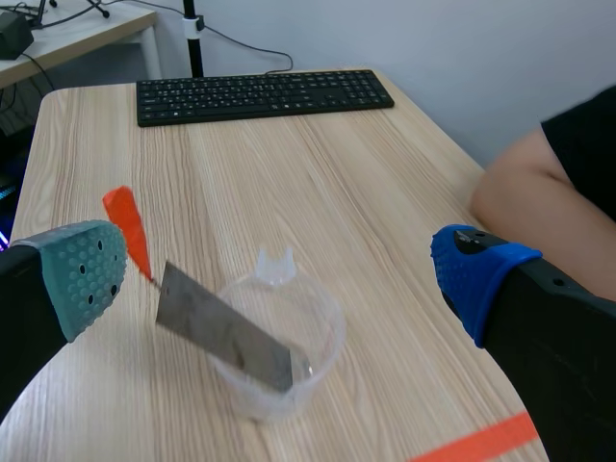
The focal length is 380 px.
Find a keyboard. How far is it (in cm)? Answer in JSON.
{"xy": [265, 95], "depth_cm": 61.8}
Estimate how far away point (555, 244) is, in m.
0.41
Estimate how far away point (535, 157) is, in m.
0.41
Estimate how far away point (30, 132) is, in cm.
91.6
